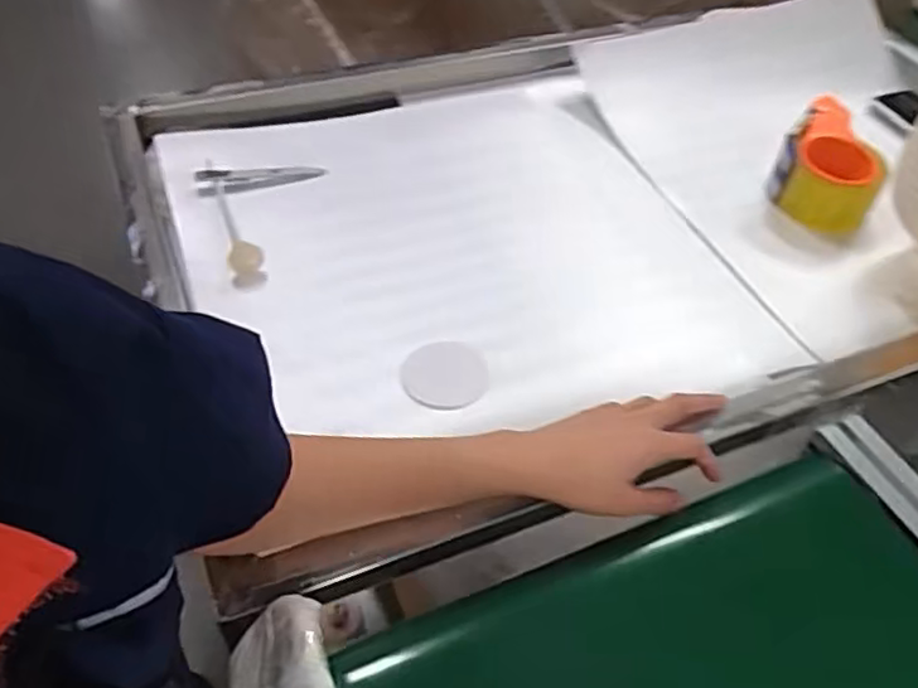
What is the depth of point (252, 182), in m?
0.78
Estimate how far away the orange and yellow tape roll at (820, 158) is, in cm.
82.6
